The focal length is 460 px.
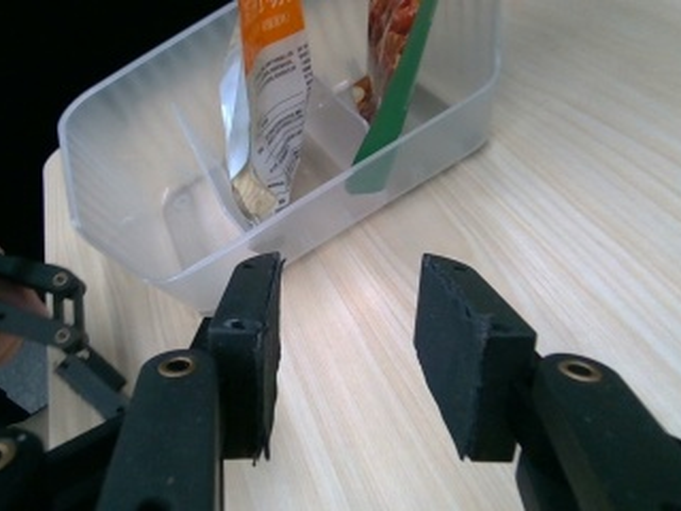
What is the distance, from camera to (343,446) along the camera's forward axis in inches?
8.40

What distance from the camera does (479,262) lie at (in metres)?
0.247

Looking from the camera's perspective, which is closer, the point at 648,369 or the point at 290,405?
the point at 648,369

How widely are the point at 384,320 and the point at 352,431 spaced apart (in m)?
0.058

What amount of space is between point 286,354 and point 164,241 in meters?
0.133

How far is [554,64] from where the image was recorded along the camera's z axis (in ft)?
1.031

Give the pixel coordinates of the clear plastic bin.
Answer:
(118, 160)

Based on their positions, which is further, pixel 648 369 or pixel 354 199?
pixel 354 199

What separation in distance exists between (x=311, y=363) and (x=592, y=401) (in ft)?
0.614

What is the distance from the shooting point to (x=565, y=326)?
8.55 inches

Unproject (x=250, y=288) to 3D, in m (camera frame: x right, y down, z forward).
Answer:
(-0.017, 0.006, 0.084)

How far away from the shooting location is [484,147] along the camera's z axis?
0.953ft

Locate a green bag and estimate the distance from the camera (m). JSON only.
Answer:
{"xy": [396, 73], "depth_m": 0.201}

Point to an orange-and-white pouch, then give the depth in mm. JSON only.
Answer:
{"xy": [271, 96], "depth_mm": 248}

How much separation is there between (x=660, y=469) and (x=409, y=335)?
182 mm

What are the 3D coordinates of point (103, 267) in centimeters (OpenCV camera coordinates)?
(-17.4, 0.9, 32.5)

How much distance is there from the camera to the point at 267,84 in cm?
24.5

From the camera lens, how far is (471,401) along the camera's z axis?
7.8cm

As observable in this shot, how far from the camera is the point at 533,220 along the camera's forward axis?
0.828 feet

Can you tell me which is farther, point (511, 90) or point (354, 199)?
point (511, 90)
